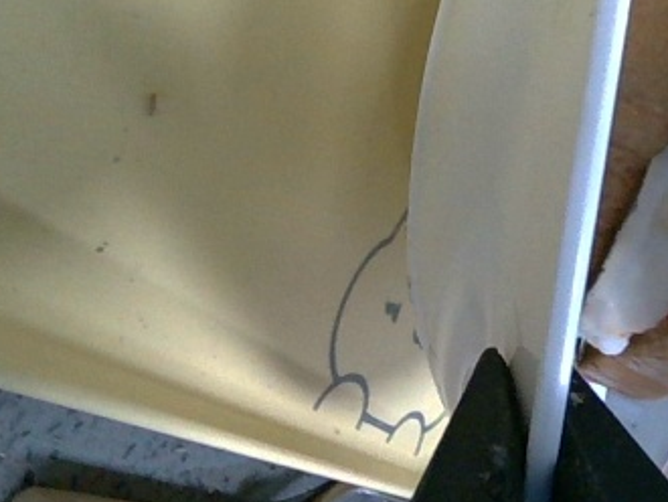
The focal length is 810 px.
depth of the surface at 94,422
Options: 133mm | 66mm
133mm
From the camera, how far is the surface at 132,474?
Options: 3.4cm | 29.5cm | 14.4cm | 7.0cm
14.4cm
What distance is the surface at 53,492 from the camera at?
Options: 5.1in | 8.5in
5.1in
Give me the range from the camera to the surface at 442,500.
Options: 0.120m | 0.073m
0.073m
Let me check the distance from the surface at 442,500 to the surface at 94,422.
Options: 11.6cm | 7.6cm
7.6cm
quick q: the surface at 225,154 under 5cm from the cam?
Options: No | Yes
No
